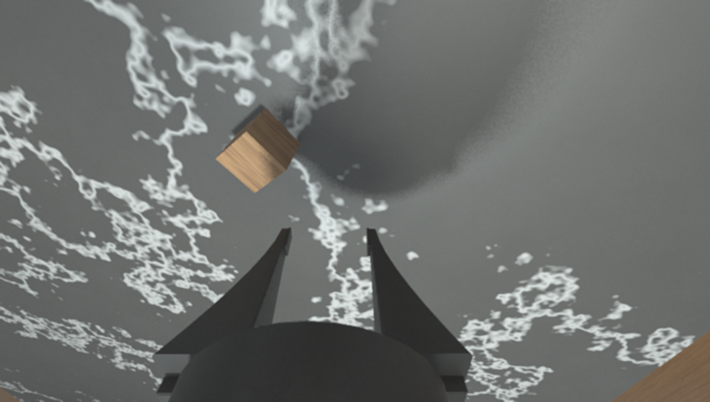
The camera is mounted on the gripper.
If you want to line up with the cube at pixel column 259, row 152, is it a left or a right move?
left
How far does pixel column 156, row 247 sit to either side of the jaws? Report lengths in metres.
left: 0.173 metres
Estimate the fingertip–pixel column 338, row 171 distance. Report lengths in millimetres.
66 millimetres
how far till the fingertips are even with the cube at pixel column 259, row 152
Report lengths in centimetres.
3.7 centimetres
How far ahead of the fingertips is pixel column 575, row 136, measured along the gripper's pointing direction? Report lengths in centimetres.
3.8 centimetres
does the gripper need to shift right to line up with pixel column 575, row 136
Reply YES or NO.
YES
